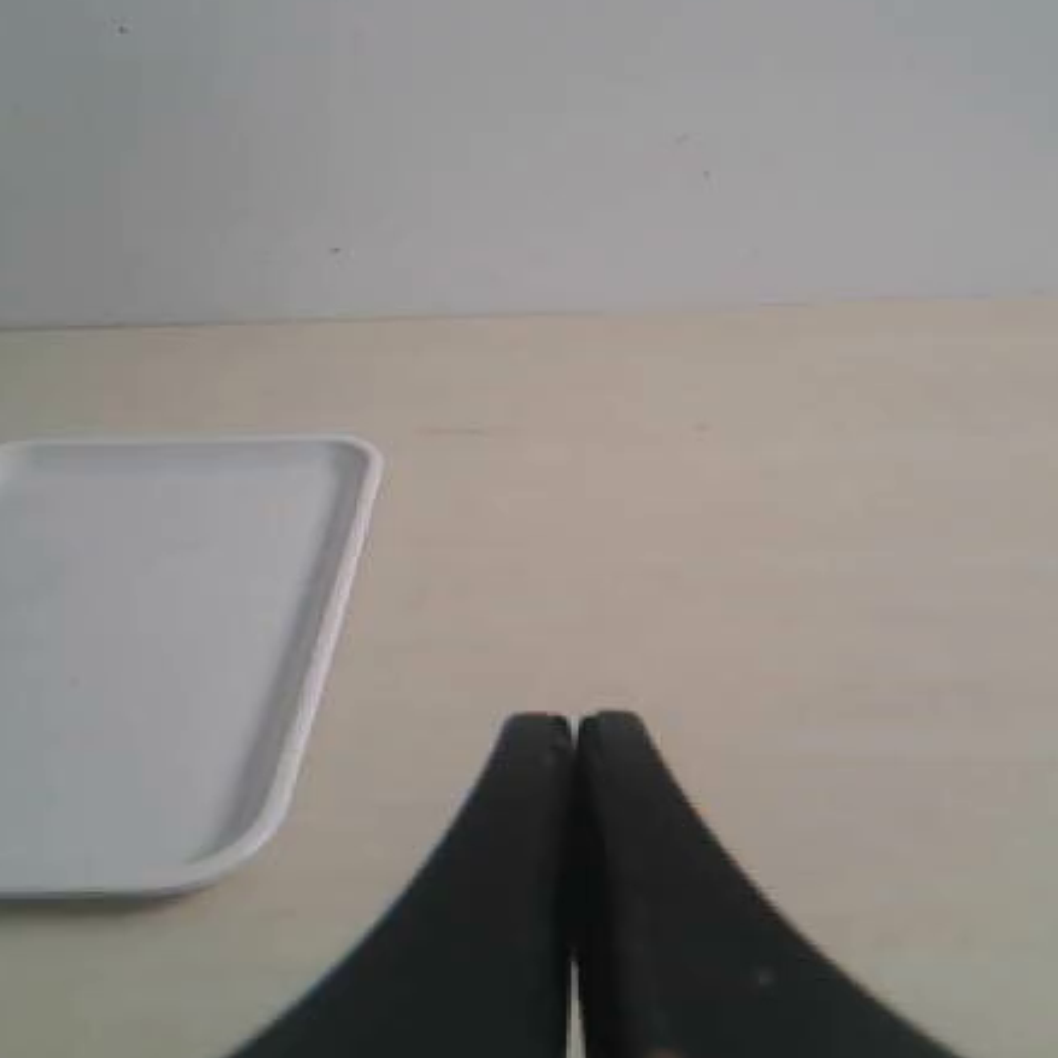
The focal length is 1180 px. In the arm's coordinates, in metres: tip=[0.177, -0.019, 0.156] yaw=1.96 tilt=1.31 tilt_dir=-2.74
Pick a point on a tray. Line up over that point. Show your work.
Tray: pixel (61, 688)
Spot straight below the gripper: below the picture
Error right in the picture ≈ -0.180 m
Error up in the picture ≈ 0.219 m
Picture right, in the arm's axes = (cos(yaw), sin(yaw)) = (cos(1.96), sin(1.96)) = (-0.379, 0.925)
Picture up, in the arm's axes = (-sin(yaw), cos(yaw)) = (-0.925, -0.379)
Move = error right × picture right + error up × picture up = -0.180 × (-0.379, 0.925) + 0.219 × (-0.925, -0.379) = (-0.134, -0.250) m
Target = tip + move = (0.177, -0.019) + (-0.134, -0.250) = (0.043, -0.269) m
Length of the move = √((-0.134)² + (-0.250)²) = 0.284 m
Lined up before the move (within 0.02 m)? 0.284 ≥ 0.02, so no
